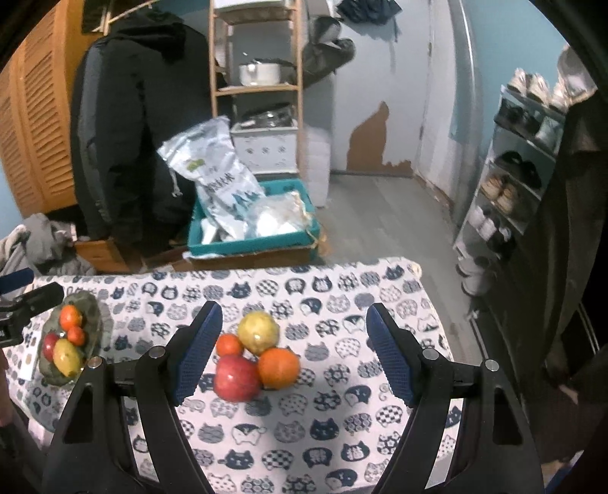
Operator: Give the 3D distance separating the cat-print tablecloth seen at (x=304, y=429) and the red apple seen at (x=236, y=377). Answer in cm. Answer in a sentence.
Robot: Measured in 3D, the distance from the cat-print tablecloth seen at (x=304, y=429) to the red apple seen at (x=236, y=377) is 12.4 centimetres.
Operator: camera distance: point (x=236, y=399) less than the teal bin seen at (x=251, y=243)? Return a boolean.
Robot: true
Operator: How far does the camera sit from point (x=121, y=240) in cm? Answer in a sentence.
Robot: The range from the camera to point (x=121, y=240) is 61.7 centimetres.
